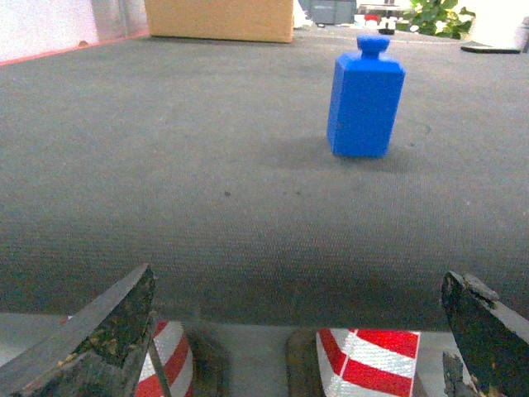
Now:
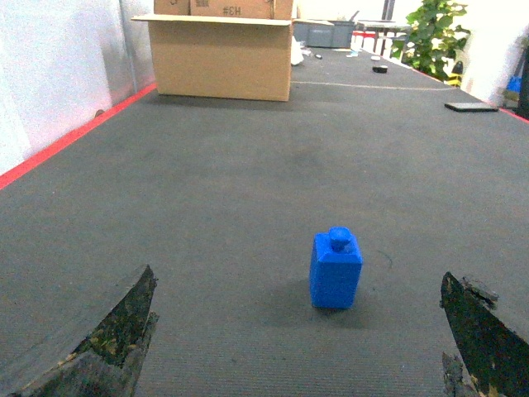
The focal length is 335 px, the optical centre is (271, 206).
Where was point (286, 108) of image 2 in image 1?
[289, 46]
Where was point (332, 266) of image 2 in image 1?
[364, 77]
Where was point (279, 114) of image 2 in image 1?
[282, 48]
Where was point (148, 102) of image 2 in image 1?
[138, 40]
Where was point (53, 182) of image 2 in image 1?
[15, 75]
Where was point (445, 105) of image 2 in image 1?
[461, 48]
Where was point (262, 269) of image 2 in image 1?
[265, 128]
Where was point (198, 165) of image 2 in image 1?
[190, 70]
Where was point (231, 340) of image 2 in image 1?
[224, 176]
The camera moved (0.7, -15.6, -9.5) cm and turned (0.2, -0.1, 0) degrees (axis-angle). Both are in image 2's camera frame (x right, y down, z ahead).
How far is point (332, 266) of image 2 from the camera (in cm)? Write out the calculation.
In image 1: (364, 77)
Lens distortion: small
Corrected for the turn = (364, 77) rotated by (-0.2, 0.1, 0) degrees = (365, 78)
Disparity in y = 78 − 266 = -188 px
Pixels from centre = 78 − 206 = -128 px
Depth = (focal length × move down − pixels from centre × move ahead) ÷ disparity = (335 × (-15.6) − (-128) × (-9.5)) ÷ (-188) = (-5226 − 1216) ÷ (-188) = -6442 ÷ (-188) = 34.3 cm
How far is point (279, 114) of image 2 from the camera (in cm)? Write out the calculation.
In image 1: (282, 48)
Lens distortion: small
Corrected for the turn = (282, 48) rotated by (-0.2, 0.1, 0) degrees = (283, 49)
Disparity in y = 49 − 114 = -65 px
Pixels from centre = 49 − 206 = -157 px
Depth = (focal length × move down − pixels from centre × move ahead) ÷ disparity = (335 × (-15.6) − (-157) × (-9.5)) ÷ (-65) = (-5226 − 1491.5) ÷ (-65) = -6717.5 ÷ (-65) = 103.3 cm
